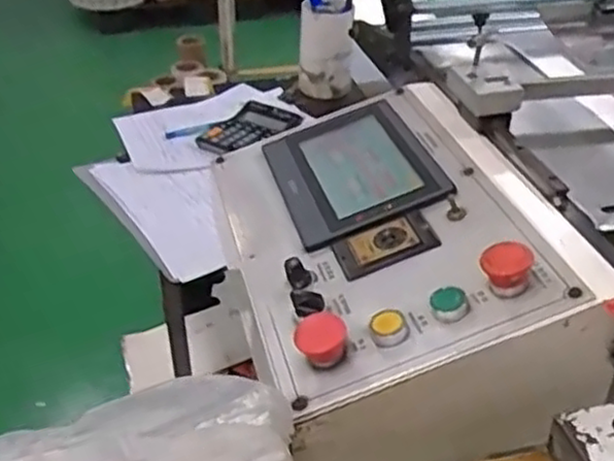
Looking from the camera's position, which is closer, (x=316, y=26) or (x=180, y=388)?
(x=180, y=388)

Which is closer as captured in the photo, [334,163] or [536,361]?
[536,361]

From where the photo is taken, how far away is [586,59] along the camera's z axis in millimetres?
1008

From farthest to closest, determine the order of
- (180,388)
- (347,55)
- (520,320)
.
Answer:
1. (347,55)
2. (520,320)
3. (180,388)

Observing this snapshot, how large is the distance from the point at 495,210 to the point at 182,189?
22.87 inches

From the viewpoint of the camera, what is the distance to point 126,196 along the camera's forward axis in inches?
43.21

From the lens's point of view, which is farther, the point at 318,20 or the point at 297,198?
the point at 318,20

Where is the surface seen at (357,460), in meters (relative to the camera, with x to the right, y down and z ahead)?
(0.039, 0.176, 0.580)

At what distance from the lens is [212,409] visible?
49.8cm

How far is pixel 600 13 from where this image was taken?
1.019 meters

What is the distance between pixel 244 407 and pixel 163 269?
0.461 metres

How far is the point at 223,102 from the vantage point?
4.364 ft

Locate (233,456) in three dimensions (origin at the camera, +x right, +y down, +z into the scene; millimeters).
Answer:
(-42, 129, 433)

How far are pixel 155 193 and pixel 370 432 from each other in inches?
25.42

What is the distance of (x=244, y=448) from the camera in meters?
0.441

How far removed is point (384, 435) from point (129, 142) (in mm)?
789

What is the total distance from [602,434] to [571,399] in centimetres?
6.6

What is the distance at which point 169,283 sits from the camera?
959 millimetres

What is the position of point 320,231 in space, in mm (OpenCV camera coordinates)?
(13, 1, 709)

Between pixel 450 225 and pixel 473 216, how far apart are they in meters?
0.021

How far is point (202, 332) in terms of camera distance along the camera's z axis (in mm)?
1323

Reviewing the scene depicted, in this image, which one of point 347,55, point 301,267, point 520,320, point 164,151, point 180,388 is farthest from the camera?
point 347,55

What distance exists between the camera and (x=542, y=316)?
55.5 centimetres
